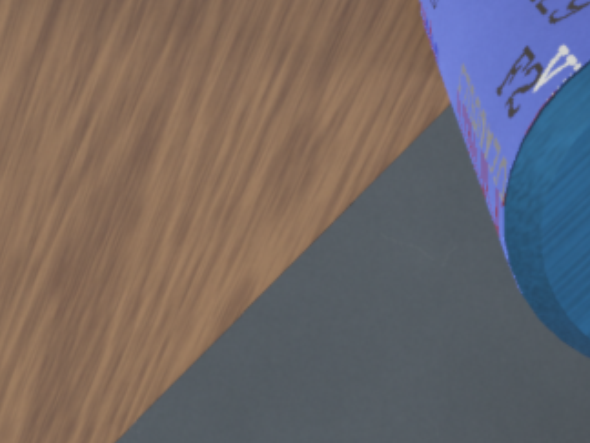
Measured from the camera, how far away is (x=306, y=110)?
0.832ft

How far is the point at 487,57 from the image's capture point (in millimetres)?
146

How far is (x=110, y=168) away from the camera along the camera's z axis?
26.4 cm

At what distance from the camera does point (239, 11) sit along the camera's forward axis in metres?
0.242

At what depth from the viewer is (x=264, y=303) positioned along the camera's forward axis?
0.281m

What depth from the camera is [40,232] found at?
0.273m
